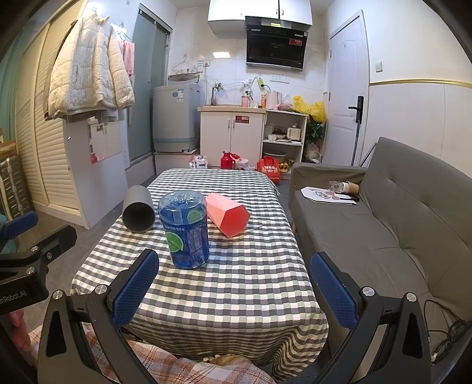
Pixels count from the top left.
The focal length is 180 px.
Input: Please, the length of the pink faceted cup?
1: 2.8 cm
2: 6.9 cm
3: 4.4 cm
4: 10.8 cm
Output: 4
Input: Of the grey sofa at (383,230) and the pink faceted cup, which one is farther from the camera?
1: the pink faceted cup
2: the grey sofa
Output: 2
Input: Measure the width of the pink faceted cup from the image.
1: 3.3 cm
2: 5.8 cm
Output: 2
